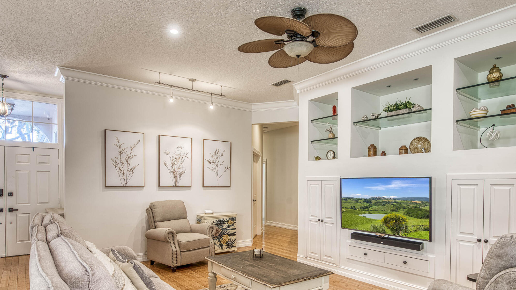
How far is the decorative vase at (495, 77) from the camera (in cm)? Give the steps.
Endpoints: (494, 64), (494, 87)
True size ≈ 25.3 cm
Size in the image = 87 - 64 = 23 px
Focal length ≈ 300 px
Depth = focal length * true size / size in the image = 300 * 25.3 / 23 = 330.0 cm
